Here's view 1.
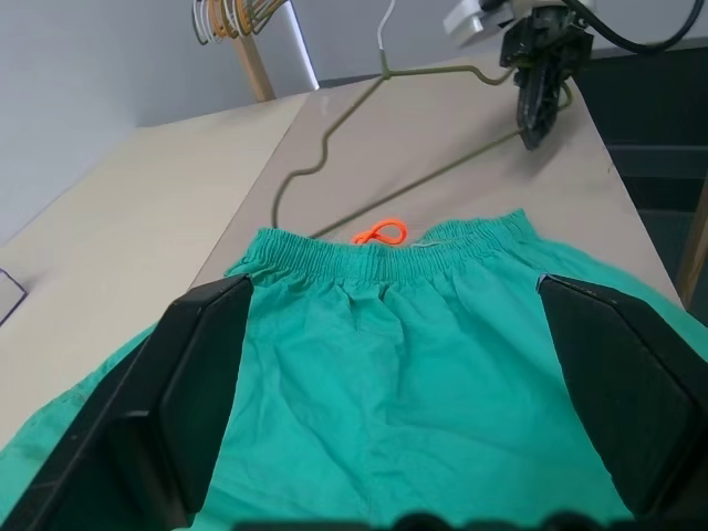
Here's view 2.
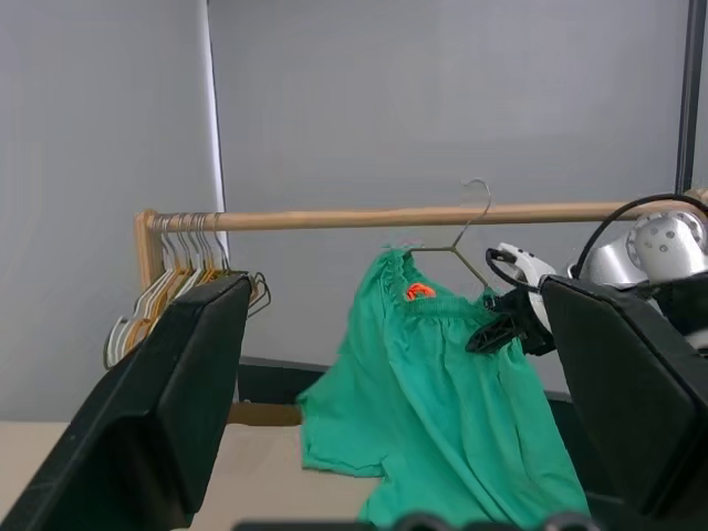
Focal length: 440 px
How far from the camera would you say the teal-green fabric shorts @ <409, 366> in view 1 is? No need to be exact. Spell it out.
Two hundred sixty-two millimetres
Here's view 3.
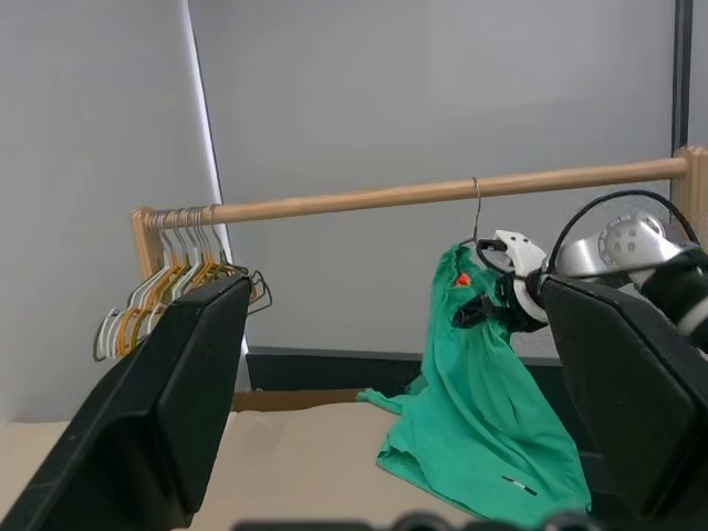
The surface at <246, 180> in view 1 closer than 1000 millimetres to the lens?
Yes
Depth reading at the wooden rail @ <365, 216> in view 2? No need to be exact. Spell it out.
Six hundred twenty-eight millimetres
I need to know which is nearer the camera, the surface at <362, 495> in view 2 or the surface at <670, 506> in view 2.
The surface at <670, 506> in view 2
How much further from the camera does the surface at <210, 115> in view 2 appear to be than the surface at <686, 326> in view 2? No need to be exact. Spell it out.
Nine hundred twenty-six millimetres
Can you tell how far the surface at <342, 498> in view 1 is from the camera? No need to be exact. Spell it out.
Two hundred sixteen millimetres
